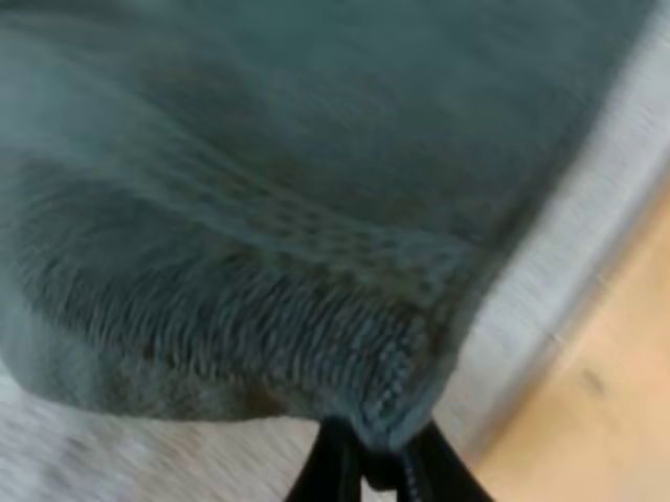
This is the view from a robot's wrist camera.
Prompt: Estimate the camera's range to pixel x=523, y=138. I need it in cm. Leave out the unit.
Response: 14.5

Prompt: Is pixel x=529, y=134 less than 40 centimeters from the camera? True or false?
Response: true

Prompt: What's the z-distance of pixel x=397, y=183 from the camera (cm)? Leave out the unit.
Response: 14.0

